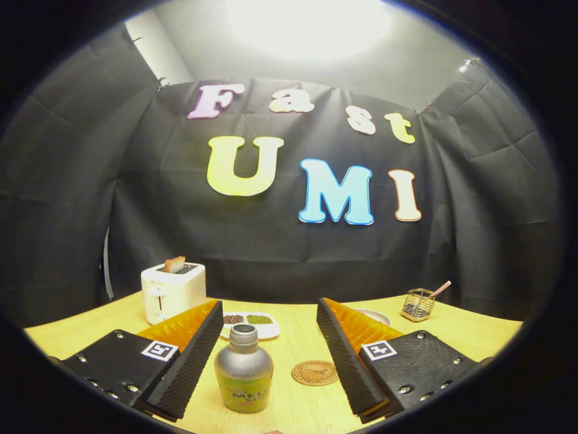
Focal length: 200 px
Can you see whether the surface at (379, 293) or the white toaster at (173, 292) is farther from the camera? the surface at (379, 293)
Say the depth of the bottle at (244, 369). 145 millimetres
Estimate the distance that separates the white toaster at (173, 292) and the bottle at (244, 369). 271 millimetres
What is the distance between the camera and the surface at (302, 201)? 751 millimetres
Tell me how far into the scene the surface at (303, 226) sits, measured from the camera. 737 millimetres
What distance separates the surface at (175, 97) from the camera? 760 millimetres
Estimate the distance between the camera and the surface at (259, 322). 394 millimetres
